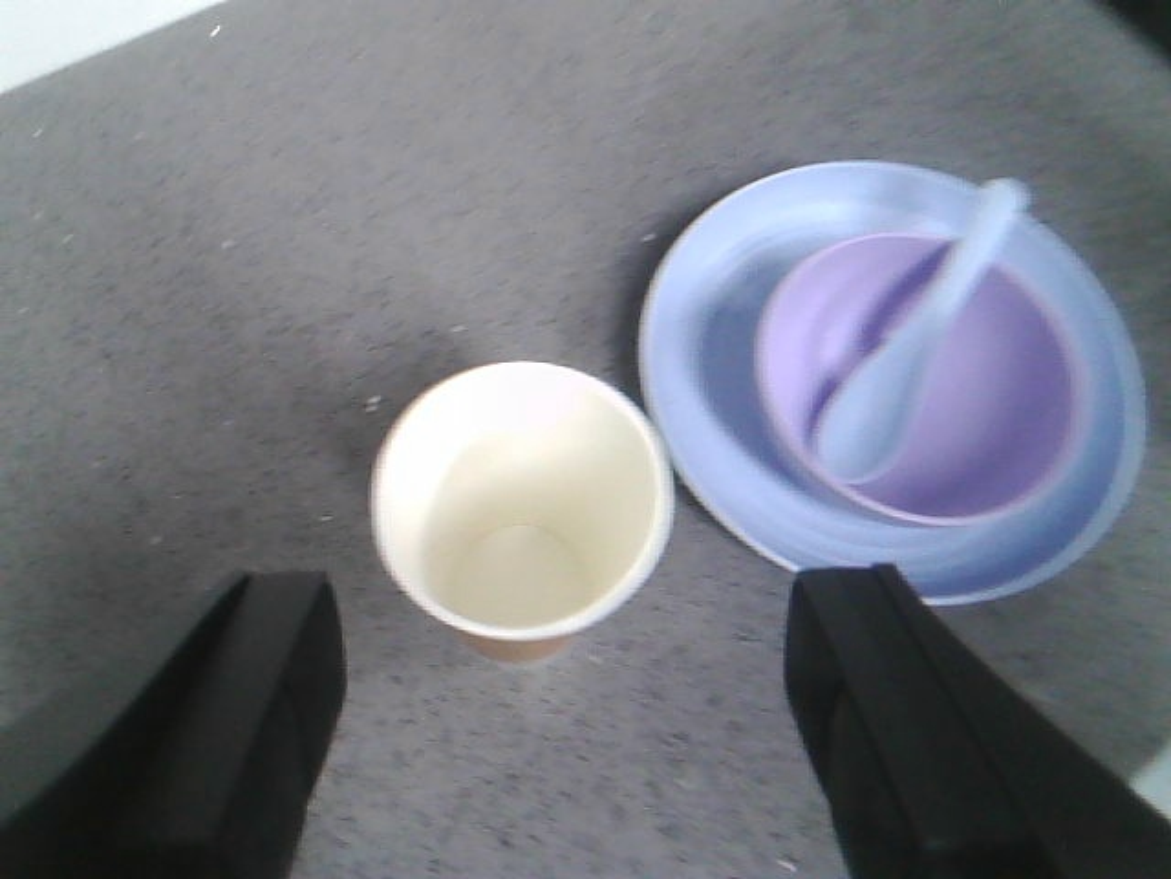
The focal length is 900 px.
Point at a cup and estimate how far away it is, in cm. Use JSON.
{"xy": [522, 493], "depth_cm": 36.1}
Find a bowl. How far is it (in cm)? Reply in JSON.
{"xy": [998, 425], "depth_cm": 39.9}
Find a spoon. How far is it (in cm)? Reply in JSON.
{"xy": [864, 422], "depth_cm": 41.1}
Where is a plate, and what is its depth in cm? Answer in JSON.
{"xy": [718, 275], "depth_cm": 44.3}
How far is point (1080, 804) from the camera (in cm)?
7.0
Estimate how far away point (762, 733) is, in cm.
36.9
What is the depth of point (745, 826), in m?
0.354
